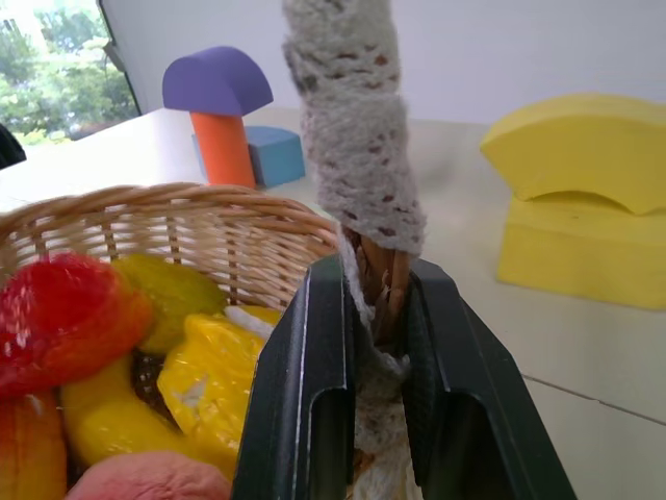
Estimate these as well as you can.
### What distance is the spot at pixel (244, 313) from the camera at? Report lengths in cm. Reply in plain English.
In camera coordinates, the spot at pixel (244, 313) has a depth of 20.8 cm.

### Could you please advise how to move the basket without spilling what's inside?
Lift slowly and keep it level

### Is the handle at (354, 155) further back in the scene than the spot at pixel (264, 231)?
Nope.

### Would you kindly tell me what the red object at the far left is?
A shiny, red fruit- or vegetable-like item

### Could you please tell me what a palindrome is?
A palindrome is a word or phrase that reads the same forwards and backwards.

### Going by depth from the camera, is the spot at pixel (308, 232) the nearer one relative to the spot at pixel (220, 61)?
Yep.

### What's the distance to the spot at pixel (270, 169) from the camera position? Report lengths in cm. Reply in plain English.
The camera is separated from the spot at pixel (270, 169) by 43.4 cm.

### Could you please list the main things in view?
Wicker basket, fruit-like items, colored blocks, gripper

